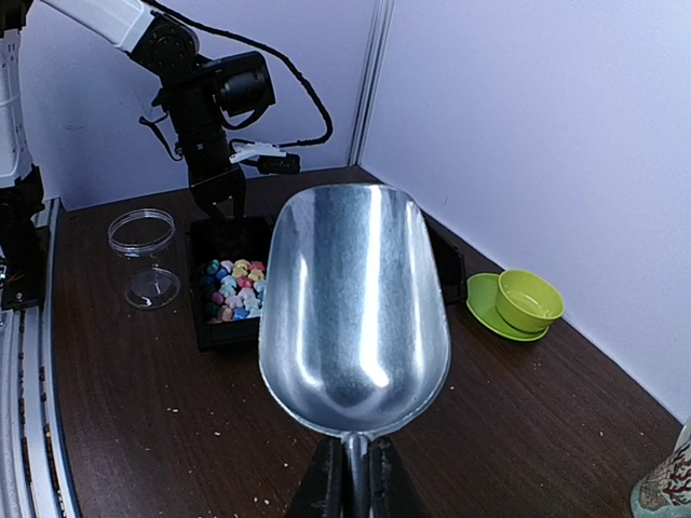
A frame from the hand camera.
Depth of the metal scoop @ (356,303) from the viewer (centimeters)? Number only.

13.3

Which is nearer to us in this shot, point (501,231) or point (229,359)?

point (229,359)

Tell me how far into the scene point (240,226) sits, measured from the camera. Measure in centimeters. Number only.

47.8

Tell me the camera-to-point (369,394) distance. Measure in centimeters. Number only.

11.6

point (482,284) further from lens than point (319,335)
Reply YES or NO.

YES

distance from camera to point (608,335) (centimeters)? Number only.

50.5

